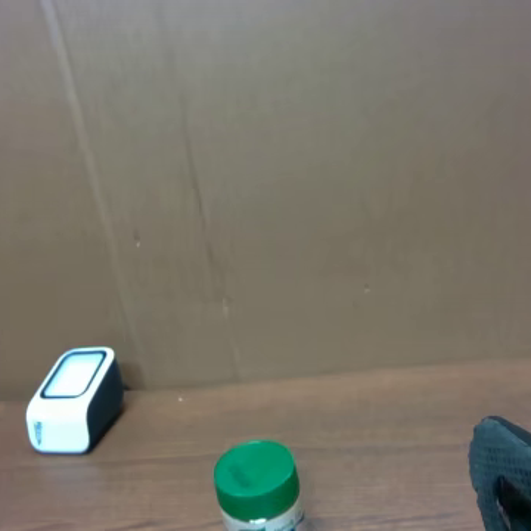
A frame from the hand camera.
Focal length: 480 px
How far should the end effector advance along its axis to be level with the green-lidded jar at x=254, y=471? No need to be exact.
Around 20 cm to go.
